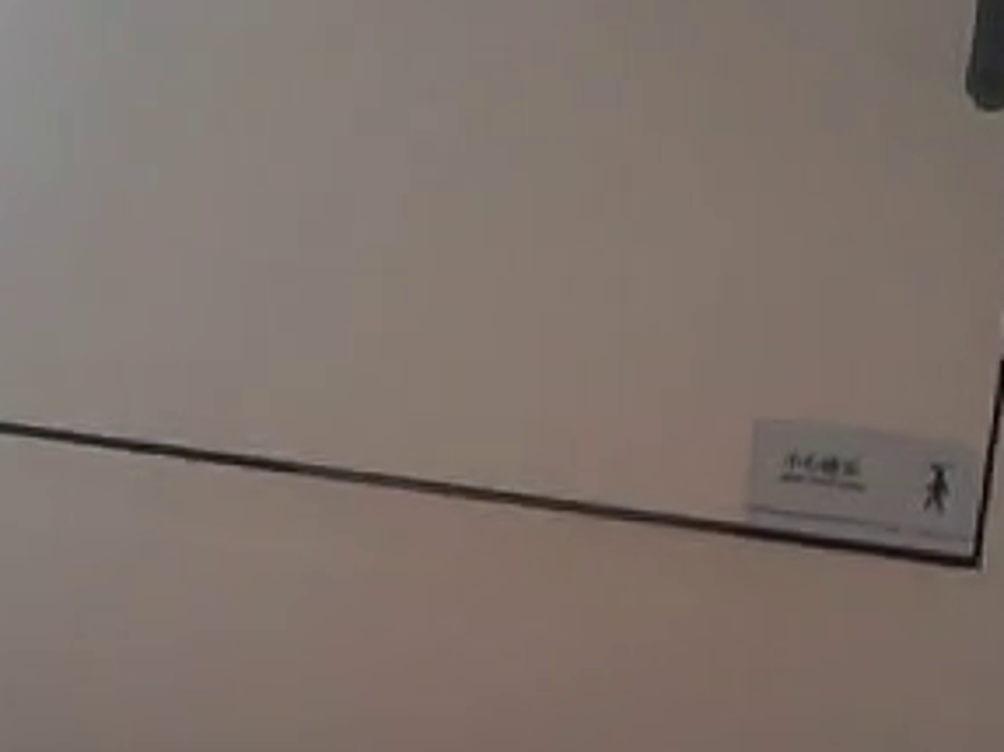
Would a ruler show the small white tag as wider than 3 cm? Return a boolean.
true
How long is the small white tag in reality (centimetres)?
approximately 13.7 cm
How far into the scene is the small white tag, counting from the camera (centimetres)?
approximately 104.7 cm
